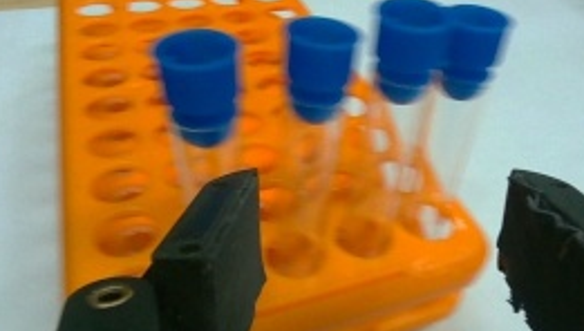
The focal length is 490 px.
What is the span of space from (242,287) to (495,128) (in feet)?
0.763

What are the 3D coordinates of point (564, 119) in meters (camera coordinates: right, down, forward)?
(0.169, -0.029, 0.287)

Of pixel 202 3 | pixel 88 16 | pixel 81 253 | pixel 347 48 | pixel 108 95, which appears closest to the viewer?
pixel 347 48

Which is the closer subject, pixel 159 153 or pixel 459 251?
pixel 459 251

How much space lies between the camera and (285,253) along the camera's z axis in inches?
5.73

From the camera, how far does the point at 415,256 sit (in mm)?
145

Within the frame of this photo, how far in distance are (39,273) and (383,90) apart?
159 mm

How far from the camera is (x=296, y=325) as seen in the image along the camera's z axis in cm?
13.3

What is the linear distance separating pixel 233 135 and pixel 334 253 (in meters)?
0.059

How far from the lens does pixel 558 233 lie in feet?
0.239

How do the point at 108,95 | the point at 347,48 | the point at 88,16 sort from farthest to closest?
the point at 88,16 → the point at 108,95 → the point at 347,48

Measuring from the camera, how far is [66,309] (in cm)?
7.0

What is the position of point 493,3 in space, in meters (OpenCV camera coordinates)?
(0.176, -0.142, 0.416)

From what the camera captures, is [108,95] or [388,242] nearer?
[388,242]

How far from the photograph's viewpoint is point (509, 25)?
11.2 centimetres

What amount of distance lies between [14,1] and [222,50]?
1.302 feet

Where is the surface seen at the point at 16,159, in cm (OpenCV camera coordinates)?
(-13.0, -0.2, 24.5)

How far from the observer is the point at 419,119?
11.8cm

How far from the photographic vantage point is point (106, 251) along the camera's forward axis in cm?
14.6

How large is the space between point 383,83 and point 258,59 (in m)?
0.134

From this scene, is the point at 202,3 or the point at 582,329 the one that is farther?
the point at 202,3

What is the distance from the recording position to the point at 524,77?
32.3 centimetres

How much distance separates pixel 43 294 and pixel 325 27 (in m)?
0.153
